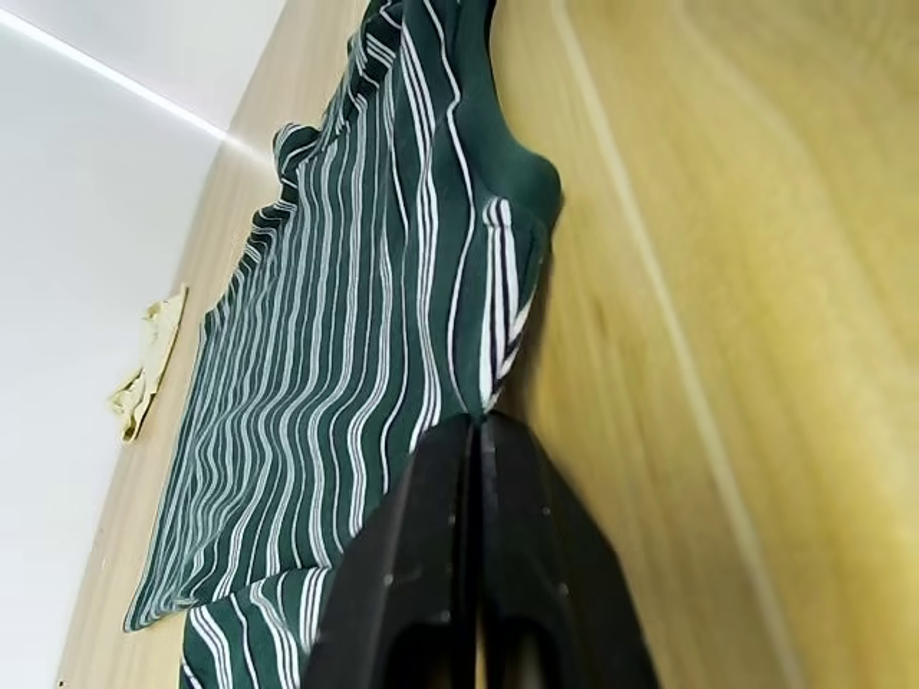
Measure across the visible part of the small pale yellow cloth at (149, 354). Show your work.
Physical size ≈ 19.9 cm
Edges: (122, 421), (174, 295)
Size in pixels = √((174 - 122)² + (421 - 295)²) = 136 px
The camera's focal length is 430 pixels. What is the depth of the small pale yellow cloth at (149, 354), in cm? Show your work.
Depth = focal length × physical size / size in pixels = 430 × 19.9 / 136 = 62.9 cm
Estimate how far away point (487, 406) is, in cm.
8.9
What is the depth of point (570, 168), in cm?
10.6
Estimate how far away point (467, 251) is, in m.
0.109
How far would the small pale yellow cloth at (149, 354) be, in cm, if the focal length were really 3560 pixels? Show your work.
Depth = focal length × physical size / size in pixels = 3560 × 19.9 / 136 = 520.9 cm
